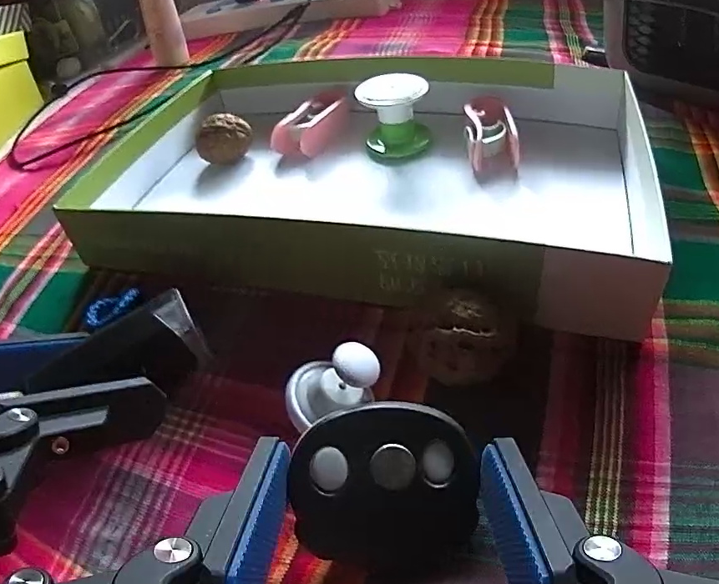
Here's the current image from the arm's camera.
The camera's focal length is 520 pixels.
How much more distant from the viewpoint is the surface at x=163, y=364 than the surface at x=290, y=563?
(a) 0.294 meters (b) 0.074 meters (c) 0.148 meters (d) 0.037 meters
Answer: (d) 0.037 meters
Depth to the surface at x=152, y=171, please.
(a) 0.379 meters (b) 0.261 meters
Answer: (b) 0.261 meters
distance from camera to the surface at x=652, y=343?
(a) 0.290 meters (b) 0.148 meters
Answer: (b) 0.148 meters
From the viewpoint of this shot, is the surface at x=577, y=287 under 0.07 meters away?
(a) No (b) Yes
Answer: (a) No
